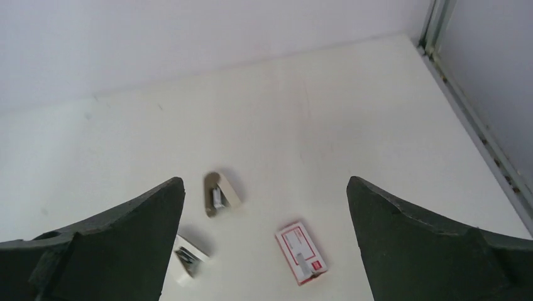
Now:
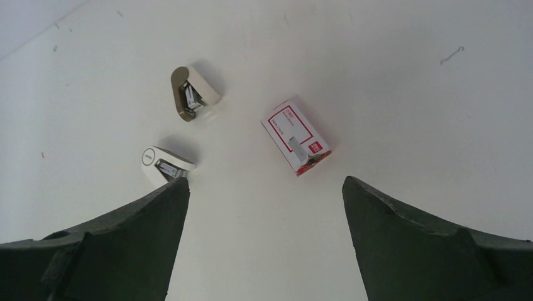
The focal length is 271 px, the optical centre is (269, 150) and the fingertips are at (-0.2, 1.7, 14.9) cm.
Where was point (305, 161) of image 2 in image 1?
[308, 275]
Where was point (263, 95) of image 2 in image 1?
[277, 211]
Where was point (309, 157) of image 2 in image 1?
[312, 273]
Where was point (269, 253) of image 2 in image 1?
out of view
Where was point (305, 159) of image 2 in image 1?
[308, 274]
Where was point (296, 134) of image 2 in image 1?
[303, 251]
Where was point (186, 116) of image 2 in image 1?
[210, 213]
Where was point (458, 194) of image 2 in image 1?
out of view
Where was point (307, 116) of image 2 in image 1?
[312, 238]
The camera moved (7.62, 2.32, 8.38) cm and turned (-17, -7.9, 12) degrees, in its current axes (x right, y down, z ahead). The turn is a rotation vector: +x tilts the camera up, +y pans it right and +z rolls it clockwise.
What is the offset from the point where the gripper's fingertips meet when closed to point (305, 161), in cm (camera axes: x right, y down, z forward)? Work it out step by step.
Match in image 1: (308, 275)
Lens distortion: small
Without the rotation = (308, 275) rotated by (17, 7.9, -12) degrees = (358, 176)
Shift in x = 358 - 305 = 53 px
Pixels from centre = 358 - 269 = 89 px
Depth = (focal length * move right - pixels from centre * move ahead) / shift = (271 * 7.62 - 89 * 8.38) / 53 = (2065.02 - 745.82) / 53 = 1319.2 / 53 = 24.9 cm
Right of the camera = (x - centre x) * depth / focal length = (305 - 269) * 24.9 / 271 = 3.3 cm
Down from the camera = (y - centre y) * depth / focal length = (161 - 150) * 24.9 / 271 = 1.0 cm
From the fingertips = (right, down, depth) - fingertips = (3.3, 1.0, 24.9) - (-0.2, 1.7, 14.9) = (3.5, -0.7, 10.0) cm
Is that point where the fingertips would close? no
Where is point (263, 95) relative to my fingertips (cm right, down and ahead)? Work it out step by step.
Match in image 1: (277, 211)
Lens distortion: small
Without the rotation = (277, 211) rotated by (17, 7.9, -12) degrees = (318, 123)
Shift in x = 318 - 263 = 55 px
Pixels from centre = 318 - 269 = 49 px
Depth = (focal length * move right - pixels from centre * move ahead) / shift = (271 * 7.62 - 49 * 8.38) / 55 = (2065.02 - 410.62) / 55 = 1654.4 / 55 = 30.1 cm
Right of the camera = (x - centre x) * depth / focal length = (263 - 269) * 30.1 / 271 = -0.7 cm
Down from the camera = (y - centre y) * depth / focal length = (95 - 150) * 30.1 / 271 = -6.1 cm
From the fingertips = (right, down, depth) - fingertips = (-0.7, -6.1, 30.1) - (-0.2, 1.7, 14.9) = (-0.5, -7.8, 15.2) cm
Is that point where the fingertips would close? no
